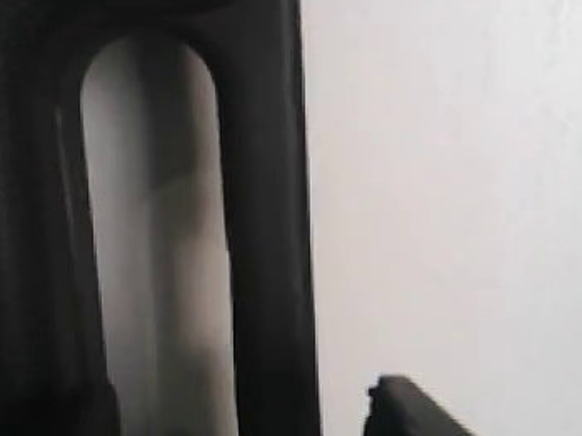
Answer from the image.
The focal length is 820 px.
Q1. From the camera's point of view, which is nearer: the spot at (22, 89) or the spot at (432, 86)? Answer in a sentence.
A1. The spot at (22, 89) is in front.

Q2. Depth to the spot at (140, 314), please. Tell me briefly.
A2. Looks like 0.167 m.

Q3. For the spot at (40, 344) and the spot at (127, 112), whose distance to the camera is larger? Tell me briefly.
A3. The spot at (127, 112), I'd say.

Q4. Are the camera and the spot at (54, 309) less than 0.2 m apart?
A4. yes

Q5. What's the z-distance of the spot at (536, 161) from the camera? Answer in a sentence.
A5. It's roughly 0.170 m from the lens.

